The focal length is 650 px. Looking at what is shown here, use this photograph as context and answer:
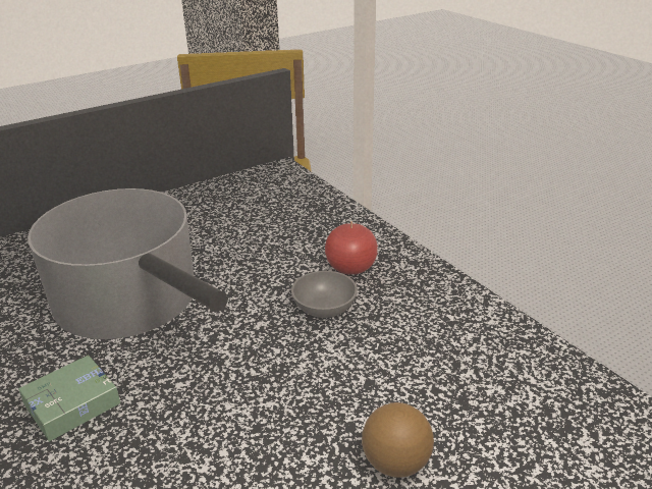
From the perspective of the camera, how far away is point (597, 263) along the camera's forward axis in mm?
2598

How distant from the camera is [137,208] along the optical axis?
3.118ft

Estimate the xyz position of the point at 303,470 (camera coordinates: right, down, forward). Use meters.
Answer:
(-0.023, 0.226, 0.654)

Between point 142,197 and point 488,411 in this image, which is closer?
point 488,411

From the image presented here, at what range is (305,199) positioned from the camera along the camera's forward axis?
3.766 ft

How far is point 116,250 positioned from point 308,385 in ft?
1.316

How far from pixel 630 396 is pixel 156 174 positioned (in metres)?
0.826

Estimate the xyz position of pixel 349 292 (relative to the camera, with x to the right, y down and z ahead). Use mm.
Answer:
(32, 65, 880)

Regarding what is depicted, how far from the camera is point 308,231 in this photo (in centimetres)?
105.2

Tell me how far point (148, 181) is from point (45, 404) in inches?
21.13

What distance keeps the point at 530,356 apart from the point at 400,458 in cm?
26.5

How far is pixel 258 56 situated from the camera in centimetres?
219.1

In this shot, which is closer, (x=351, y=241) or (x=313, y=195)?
(x=351, y=241)

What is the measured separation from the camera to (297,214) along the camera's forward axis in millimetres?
1101

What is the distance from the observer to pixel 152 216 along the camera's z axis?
953 millimetres

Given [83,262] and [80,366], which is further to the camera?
[83,262]

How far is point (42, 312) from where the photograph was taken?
88.2 centimetres
